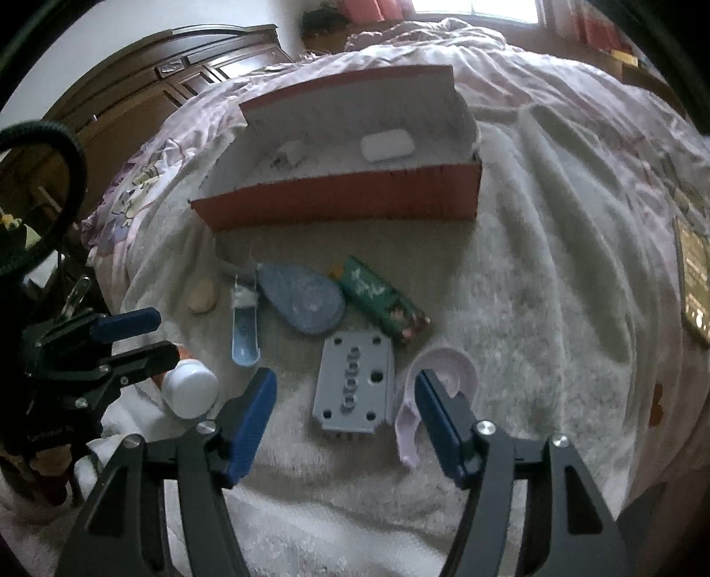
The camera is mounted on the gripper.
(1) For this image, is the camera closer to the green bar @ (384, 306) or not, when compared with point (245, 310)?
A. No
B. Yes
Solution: B. Yes
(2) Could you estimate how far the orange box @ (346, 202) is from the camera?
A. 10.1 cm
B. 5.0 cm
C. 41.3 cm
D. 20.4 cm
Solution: D. 20.4 cm
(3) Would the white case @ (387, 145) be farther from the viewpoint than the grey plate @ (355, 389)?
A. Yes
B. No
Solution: A. Yes
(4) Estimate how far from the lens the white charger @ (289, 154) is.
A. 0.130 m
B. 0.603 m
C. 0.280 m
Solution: C. 0.280 m
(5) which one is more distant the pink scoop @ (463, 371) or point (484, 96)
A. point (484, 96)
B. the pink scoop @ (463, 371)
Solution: A. point (484, 96)
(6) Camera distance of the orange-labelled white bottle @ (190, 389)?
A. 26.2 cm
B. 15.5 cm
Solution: B. 15.5 cm
